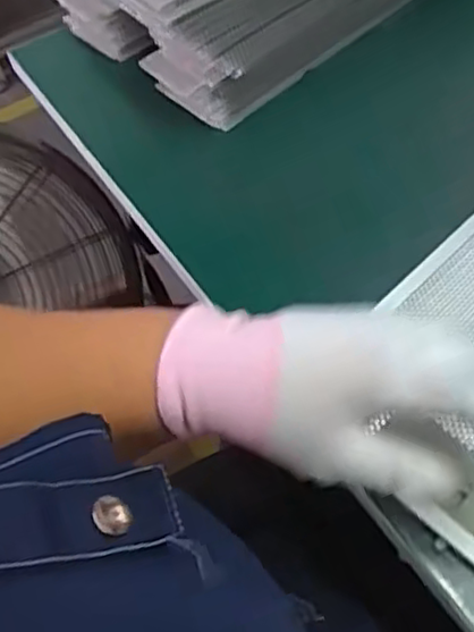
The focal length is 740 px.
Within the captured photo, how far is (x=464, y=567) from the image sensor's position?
1.312ft

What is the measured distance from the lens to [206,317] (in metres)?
0.351

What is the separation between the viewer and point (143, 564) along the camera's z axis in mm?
256

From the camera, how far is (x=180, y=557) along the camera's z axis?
0.264 metres

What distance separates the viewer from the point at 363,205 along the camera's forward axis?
0.679 m

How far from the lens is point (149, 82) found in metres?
0.635

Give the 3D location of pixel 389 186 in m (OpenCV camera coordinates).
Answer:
(0.145, -0.123, 0.681)

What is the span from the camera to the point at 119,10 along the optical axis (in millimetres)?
642

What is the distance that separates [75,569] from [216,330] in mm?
131

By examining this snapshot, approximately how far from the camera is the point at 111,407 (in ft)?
1.130

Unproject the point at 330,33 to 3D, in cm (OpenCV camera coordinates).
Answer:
(8.3, -24.9, 63.5)

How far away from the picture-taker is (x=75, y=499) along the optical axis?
261mm

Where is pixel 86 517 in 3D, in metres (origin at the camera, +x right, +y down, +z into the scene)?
(-0.049, 0.067, 0.260)
